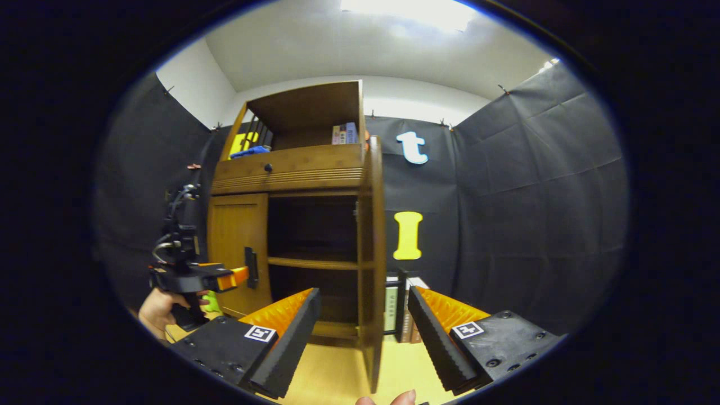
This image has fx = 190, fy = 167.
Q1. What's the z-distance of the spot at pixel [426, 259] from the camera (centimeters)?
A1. About 97.8 cm

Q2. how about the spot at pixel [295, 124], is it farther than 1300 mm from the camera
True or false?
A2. False

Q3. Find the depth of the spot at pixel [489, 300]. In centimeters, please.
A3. About 62.8 cm

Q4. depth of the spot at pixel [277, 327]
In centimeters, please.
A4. About 7.6 cm

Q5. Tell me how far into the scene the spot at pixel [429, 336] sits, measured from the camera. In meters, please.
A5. About 0.074 m

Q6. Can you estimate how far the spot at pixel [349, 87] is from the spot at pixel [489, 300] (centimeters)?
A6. About 134.0 cm

